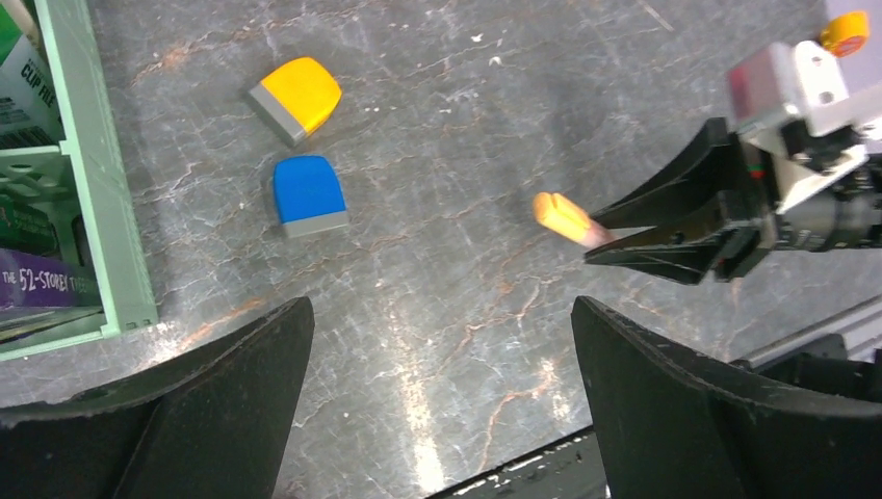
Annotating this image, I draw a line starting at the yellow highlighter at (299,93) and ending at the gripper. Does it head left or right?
Right.
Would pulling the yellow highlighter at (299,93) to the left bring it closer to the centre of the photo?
No.
